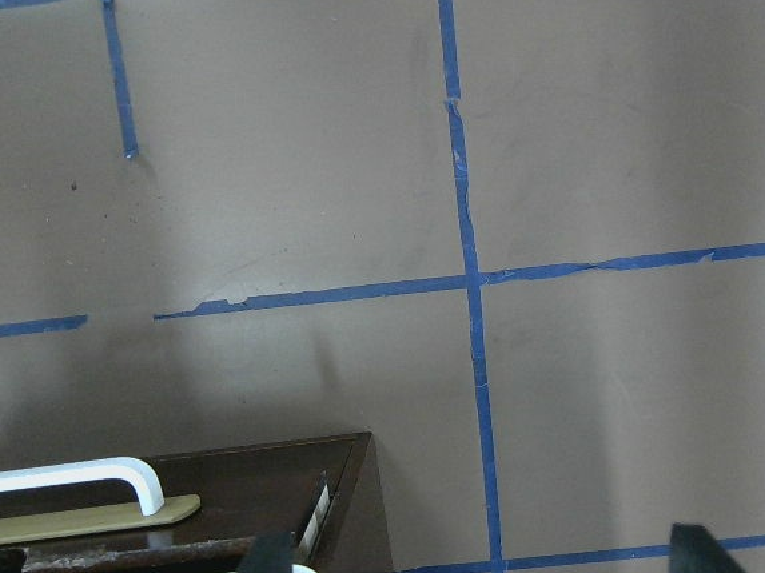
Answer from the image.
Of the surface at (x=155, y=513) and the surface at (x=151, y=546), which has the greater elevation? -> the surface at (x=151, y=546)
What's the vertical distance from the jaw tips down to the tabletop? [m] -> 0.327 m
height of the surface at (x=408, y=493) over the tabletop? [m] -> 0.000 m
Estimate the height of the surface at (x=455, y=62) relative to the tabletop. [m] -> 0.000 m
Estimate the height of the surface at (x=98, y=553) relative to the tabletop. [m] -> 0.176 m
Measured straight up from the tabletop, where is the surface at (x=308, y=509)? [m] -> 0.152 m
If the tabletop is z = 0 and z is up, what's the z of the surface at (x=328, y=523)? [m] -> 0.150 m
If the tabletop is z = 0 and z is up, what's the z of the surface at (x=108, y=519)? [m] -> 0.139 m
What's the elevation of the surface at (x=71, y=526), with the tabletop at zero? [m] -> 0.144 m
